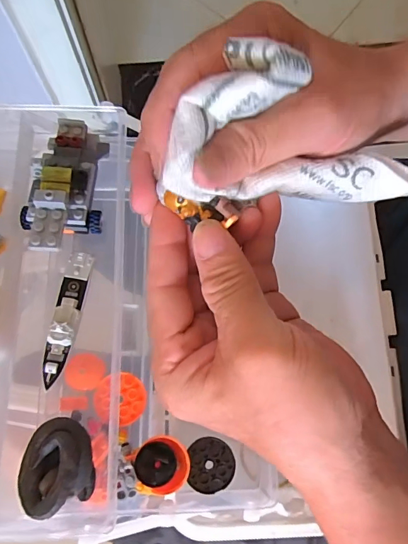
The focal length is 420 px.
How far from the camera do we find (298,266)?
390 millimetres

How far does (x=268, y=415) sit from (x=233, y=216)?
9.2cm

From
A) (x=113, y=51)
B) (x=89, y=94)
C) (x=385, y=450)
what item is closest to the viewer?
(x=385, y=450)

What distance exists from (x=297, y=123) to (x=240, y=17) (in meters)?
0.06

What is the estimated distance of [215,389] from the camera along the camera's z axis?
18.6cm

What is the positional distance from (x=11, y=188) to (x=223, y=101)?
26.3cm

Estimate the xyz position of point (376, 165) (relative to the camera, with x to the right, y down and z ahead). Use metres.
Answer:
(0.086, -0.053, 0.209)

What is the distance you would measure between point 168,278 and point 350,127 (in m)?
0.11

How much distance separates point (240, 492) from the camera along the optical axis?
249 millimetres

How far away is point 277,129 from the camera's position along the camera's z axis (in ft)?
0.63

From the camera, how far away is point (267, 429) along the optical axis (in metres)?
0.18

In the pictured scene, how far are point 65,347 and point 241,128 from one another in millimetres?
144

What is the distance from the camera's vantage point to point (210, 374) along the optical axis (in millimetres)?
190

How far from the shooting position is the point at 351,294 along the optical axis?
0.35 metres

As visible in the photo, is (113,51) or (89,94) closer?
(89,94)

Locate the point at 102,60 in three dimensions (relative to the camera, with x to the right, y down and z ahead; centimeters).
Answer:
(-29.1, -61.1, 121.0)

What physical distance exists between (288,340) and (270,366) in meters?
0.01

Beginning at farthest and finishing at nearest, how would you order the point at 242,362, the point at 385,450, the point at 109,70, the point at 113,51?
the point at 113,51, the point at 109,70, the point at 385,450, the point at 242,362

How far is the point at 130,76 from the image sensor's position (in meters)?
0.96

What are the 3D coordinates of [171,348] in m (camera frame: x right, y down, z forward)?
(-0.015, 0.036, 0.200)

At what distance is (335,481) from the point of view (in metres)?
0.18

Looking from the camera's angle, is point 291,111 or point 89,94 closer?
point 291,111

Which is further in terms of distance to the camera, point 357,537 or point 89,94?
point 89,94
